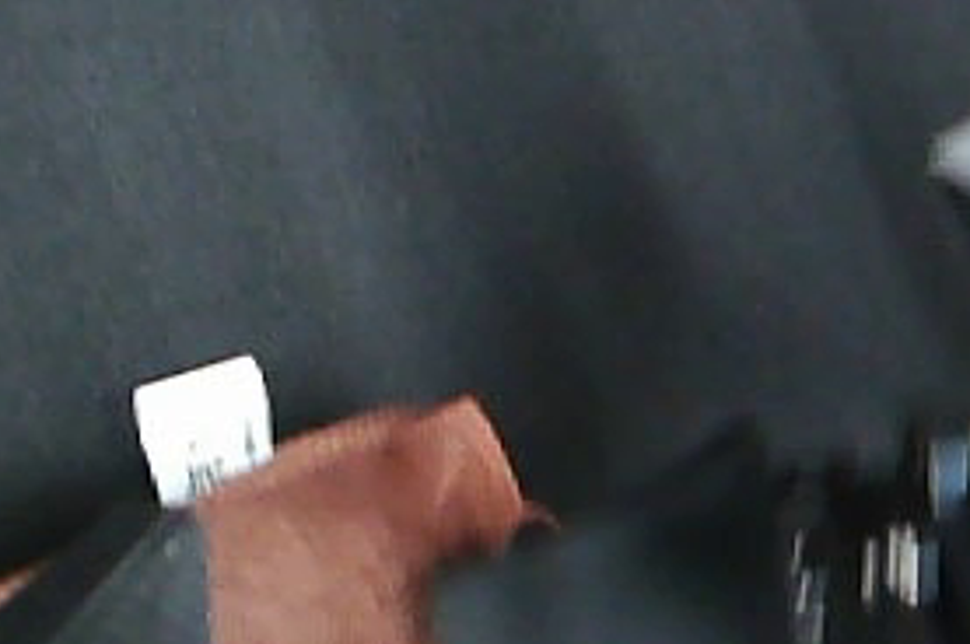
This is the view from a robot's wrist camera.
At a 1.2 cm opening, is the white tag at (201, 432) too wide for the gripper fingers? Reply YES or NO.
YES
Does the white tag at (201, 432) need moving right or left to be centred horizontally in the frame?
right
